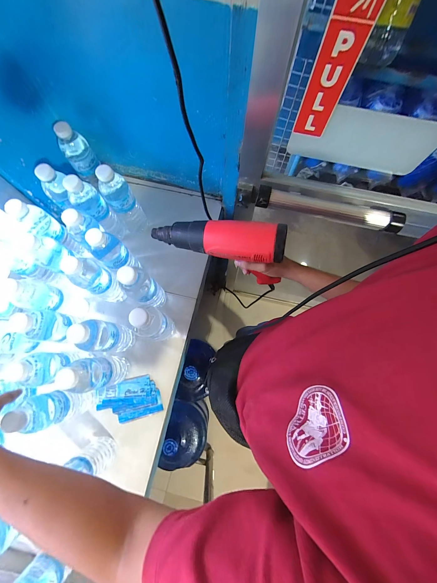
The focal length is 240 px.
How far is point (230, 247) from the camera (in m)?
0.480
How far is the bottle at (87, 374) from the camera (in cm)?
46.3
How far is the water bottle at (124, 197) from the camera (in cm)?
55.8
